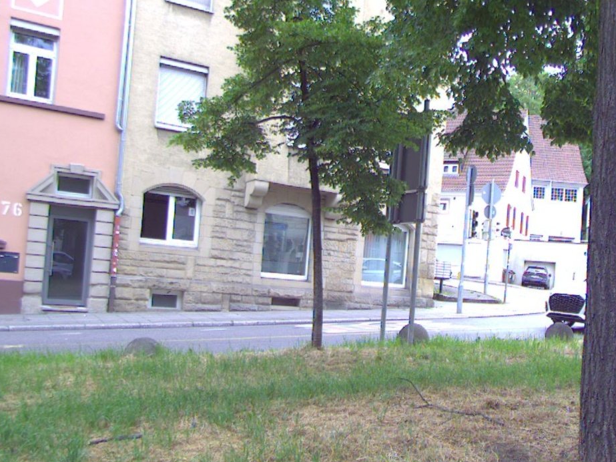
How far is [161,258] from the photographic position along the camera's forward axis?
58.5 ft

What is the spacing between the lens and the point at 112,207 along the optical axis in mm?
17270

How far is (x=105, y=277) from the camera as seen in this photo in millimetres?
17134

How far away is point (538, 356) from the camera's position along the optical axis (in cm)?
767

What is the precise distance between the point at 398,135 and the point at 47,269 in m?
11.3

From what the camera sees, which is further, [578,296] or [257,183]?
[257,183]

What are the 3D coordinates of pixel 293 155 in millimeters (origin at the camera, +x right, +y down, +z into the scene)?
(-164, -938, 8688)

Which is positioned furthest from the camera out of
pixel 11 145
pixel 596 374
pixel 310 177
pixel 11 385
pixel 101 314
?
pixel 11 145

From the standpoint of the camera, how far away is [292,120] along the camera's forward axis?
828 centimetres

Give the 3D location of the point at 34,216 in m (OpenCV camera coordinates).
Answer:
(-6.54, -0.30, 16.48)

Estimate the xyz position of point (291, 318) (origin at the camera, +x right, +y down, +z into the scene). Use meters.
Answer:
(-0.39, 2.12, 16.53)

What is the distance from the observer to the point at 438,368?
6294mm

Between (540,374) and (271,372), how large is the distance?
266 centimetres

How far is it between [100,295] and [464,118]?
43.2 ft

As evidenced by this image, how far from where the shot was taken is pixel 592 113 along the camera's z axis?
4.03 meters

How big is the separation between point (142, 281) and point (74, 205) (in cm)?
244

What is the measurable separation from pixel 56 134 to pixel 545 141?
44.7ft

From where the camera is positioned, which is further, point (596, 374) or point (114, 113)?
point (114, 113)

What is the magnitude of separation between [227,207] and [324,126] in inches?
446

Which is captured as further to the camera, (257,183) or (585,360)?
(257,183)

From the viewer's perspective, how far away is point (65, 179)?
1718 cm

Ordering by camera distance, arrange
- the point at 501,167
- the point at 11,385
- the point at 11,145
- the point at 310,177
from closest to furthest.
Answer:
1. the point at 11,385
2. the point at 310,177
3. the point at 11,145
4. the point at 501,167

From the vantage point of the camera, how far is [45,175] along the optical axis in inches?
653
